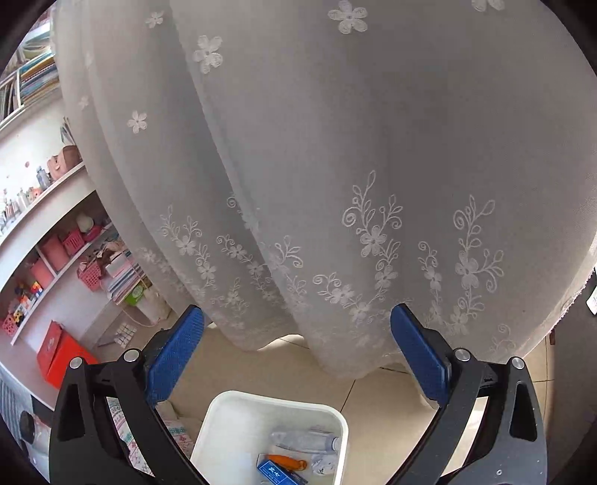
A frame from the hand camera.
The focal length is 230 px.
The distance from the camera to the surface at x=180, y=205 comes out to 0.363m.
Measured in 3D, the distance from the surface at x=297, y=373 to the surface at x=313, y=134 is 0.593m.
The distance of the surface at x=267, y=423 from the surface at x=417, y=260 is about 0.425m.
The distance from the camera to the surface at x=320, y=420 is 0.295m.
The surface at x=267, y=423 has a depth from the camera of 0.367m.
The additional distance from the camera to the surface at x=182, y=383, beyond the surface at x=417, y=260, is 0.320m.
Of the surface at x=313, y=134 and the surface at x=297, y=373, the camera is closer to the surface at x=313, y=134.
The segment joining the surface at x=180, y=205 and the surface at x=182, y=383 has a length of 0.609m.
